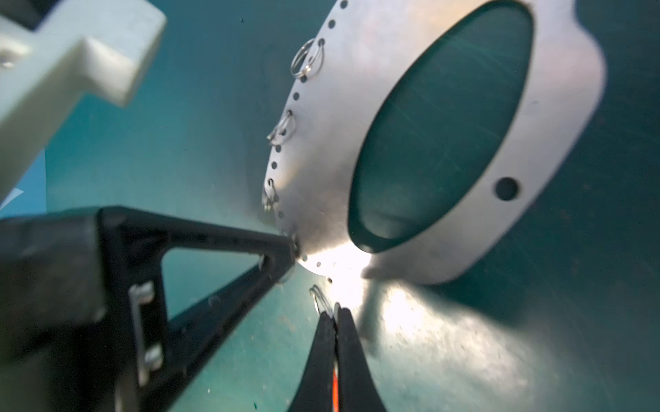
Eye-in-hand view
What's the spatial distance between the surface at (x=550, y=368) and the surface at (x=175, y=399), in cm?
13.3 cm.
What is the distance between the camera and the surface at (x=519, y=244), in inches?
3.7 in.
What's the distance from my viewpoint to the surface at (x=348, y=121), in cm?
12.3 cm.
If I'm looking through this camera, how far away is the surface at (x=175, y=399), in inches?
2.5 in.
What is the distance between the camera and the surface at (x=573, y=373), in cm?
8.9 cm.
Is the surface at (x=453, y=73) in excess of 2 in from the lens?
Yep.
